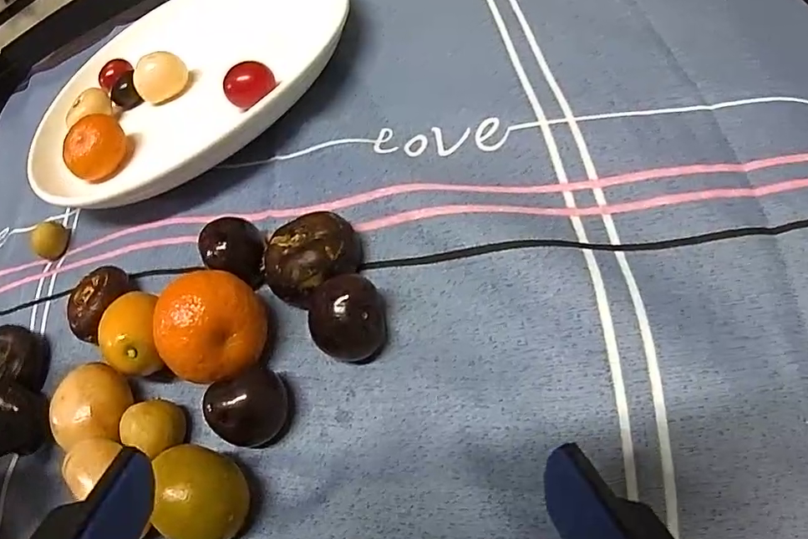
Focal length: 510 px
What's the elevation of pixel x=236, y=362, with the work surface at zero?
17 millimeters
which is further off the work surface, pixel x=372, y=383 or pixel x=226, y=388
Pixel x=226, y=388
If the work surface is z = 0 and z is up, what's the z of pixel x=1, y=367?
26 millimeters
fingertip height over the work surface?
49 millimeters
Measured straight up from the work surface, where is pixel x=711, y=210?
0 millimeters
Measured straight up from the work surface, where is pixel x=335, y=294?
20 millimeters
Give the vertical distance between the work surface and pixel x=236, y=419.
17 millimeters
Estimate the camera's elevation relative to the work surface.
172 millimeters
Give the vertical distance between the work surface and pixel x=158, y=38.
23 millimeters
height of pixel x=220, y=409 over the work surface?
20 millimeters
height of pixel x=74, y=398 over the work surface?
30 millimeters
